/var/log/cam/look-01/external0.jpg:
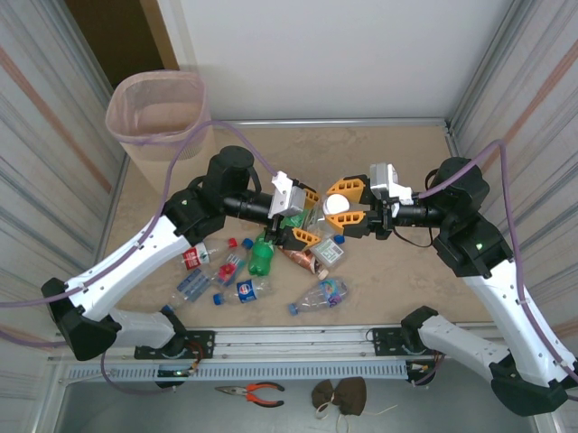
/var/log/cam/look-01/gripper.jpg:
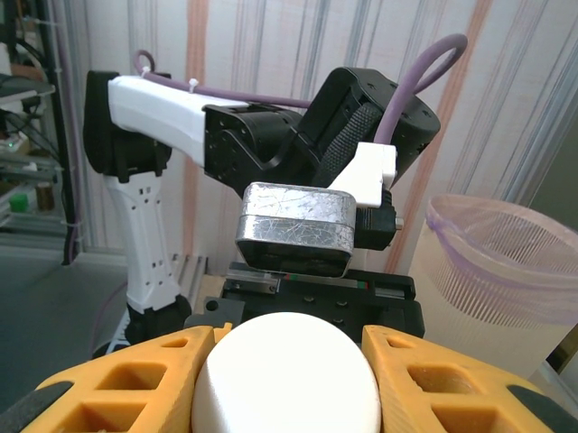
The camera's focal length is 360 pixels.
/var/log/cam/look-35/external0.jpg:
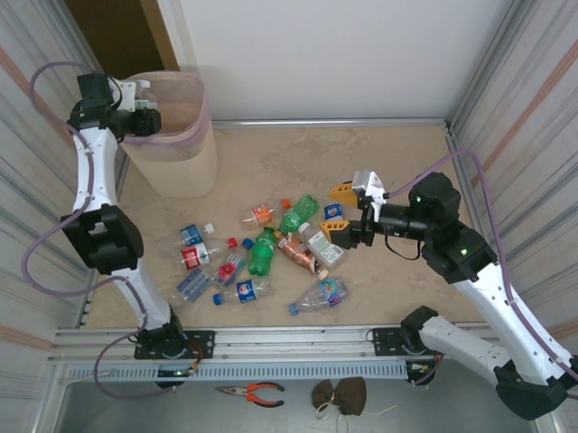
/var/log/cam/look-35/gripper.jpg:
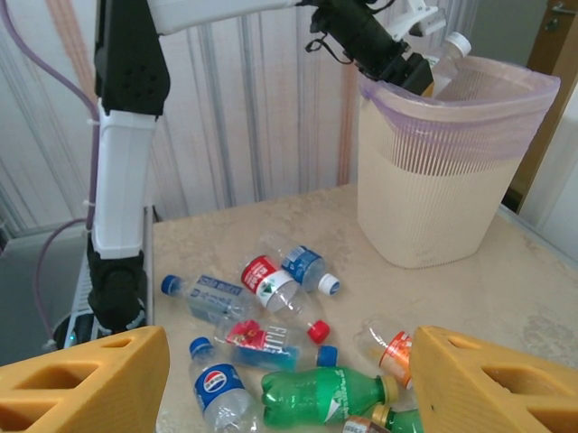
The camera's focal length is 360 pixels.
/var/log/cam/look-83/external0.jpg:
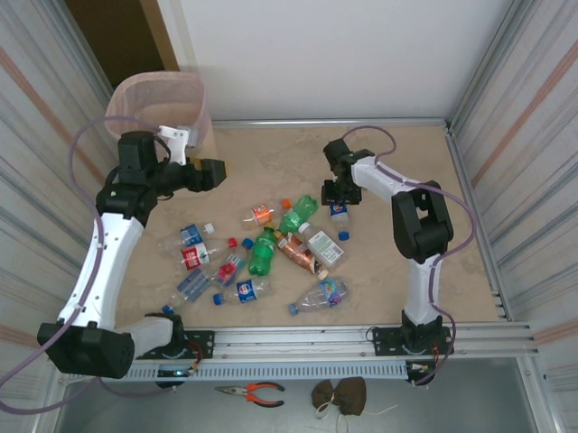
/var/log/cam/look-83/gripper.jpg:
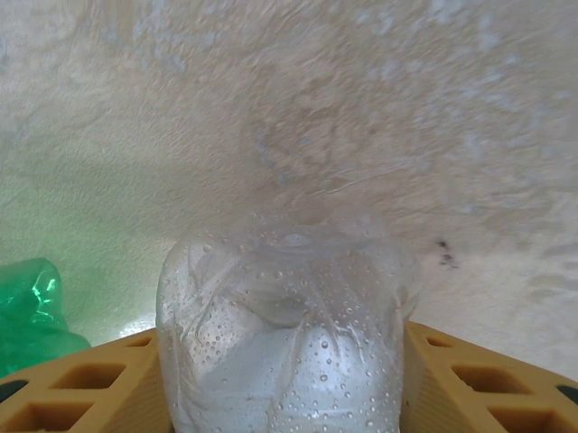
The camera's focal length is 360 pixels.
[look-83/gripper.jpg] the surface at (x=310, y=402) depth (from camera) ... 7.3 cm
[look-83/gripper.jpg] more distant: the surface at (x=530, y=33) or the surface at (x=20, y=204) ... the surface at (x=20, y=204)
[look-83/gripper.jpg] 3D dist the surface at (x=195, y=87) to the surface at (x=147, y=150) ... 2.5 cm
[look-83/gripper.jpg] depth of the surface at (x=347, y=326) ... 7.6 cm
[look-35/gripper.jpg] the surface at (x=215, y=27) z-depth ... 65.8 cm
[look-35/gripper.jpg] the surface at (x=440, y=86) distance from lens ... 64.4 cm
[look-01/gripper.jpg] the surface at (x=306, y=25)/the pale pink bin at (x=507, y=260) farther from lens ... the surface at (x=306, y=25)
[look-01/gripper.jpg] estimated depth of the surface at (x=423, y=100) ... 74.7 cm
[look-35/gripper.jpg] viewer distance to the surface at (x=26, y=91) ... 62.5 cm
